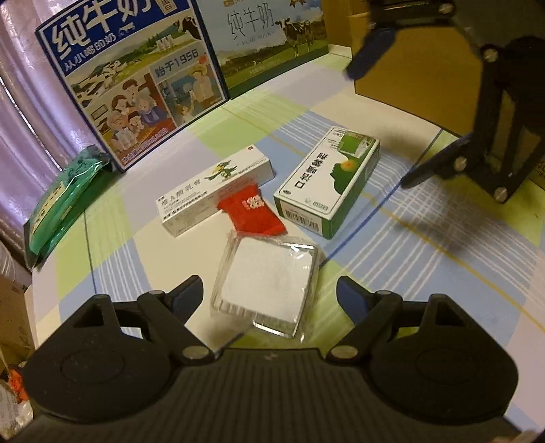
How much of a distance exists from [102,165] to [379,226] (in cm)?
36.5

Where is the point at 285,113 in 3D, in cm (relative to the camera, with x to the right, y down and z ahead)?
(1.7, -14.7, 34.0)

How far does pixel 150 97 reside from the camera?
310 millimetres

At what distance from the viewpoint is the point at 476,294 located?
148mm

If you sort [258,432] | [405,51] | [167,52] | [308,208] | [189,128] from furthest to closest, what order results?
[189,128]
[167,52]
[405,51]
[308,208]
[258,432]

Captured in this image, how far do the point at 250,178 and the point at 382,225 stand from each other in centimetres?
13.2

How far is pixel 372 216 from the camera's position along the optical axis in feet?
0.701

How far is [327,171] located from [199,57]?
0.283m

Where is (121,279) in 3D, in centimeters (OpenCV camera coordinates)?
(-15.9, 6.4, 22.6)

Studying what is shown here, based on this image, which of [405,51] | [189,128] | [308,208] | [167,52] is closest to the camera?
[308,208]

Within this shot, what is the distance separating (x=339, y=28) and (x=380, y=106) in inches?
21.25

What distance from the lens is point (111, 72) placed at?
0.817 ft

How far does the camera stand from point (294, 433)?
0.035 meters

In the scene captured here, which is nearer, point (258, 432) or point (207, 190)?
point (258, 432)

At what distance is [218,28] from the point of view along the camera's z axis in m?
0.309

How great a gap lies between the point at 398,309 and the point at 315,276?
0.100 metres

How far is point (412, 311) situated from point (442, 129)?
0.287 metres

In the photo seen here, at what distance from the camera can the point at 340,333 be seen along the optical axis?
163 mm

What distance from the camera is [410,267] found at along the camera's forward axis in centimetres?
17.9

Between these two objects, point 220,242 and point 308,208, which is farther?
point 220,242

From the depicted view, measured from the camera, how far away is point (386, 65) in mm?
265

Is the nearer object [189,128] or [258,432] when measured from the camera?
[258,432]

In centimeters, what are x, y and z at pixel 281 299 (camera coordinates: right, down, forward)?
(0.5, 5.3, 15.9)
